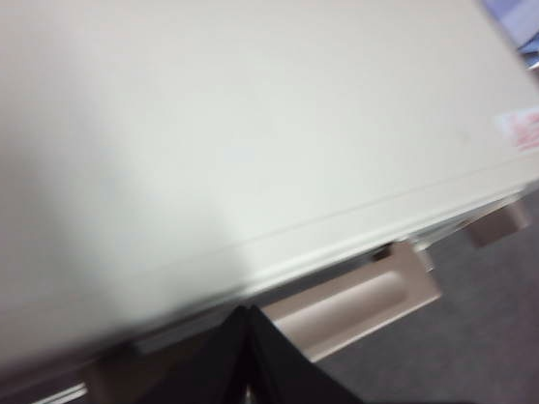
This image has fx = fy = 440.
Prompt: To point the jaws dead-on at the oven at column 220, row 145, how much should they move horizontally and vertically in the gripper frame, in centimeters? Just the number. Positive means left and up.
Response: 0.8, 4.8

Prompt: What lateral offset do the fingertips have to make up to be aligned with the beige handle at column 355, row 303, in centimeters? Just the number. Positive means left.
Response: -3.8

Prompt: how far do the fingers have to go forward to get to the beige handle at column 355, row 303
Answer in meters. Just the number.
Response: 0.019

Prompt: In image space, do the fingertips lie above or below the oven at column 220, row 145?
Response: below

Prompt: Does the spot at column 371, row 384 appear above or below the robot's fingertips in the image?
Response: below

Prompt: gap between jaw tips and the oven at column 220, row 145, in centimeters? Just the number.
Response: 5.7

